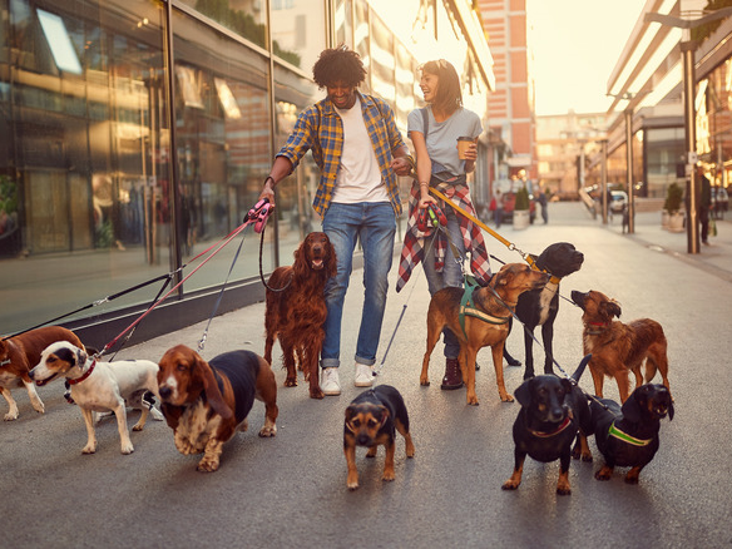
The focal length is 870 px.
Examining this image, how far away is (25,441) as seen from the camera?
15.2ft

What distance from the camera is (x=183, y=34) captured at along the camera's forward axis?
990cm

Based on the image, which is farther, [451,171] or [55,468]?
[451,171]

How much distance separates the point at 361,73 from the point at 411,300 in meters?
5.98

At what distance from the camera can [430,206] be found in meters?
5.86

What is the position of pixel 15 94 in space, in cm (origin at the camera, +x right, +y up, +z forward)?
(-298, 153, 726)

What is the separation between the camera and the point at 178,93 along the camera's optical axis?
9.71m

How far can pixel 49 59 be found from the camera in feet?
25.7

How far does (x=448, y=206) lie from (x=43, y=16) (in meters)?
4.21

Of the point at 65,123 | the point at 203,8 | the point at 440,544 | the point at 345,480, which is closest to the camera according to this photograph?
the point at 440,544

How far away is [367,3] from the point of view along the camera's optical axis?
62.2ft

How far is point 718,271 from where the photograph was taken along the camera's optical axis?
47.7ft

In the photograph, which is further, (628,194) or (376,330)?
(628,194)

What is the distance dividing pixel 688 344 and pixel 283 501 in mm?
4969

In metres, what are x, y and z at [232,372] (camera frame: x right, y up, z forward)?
(-0.63, -0.46, 4.06)

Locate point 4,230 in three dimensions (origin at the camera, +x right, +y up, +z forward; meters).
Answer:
(-3.01, 0.37, 7.11)

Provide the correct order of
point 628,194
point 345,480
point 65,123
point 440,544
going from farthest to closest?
point 628,194
point 65,123
point 345,480
point 440,544

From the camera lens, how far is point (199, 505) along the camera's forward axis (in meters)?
3.56

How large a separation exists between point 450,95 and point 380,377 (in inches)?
80.9

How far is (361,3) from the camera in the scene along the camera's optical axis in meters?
18.3

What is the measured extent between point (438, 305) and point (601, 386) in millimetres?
1183

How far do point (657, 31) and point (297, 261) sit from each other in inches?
2574

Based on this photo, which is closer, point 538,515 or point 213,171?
point 538,515
